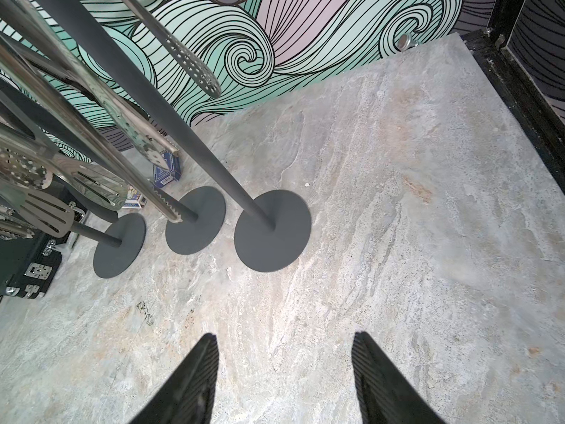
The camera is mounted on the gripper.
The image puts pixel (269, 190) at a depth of 45 centimetres.
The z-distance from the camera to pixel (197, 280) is 41 centimetres.
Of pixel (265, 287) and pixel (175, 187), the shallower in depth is pixel (265, 287).
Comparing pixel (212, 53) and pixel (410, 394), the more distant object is pixel (212, 53).
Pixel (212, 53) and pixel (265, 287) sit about 47 centimetres from each other.
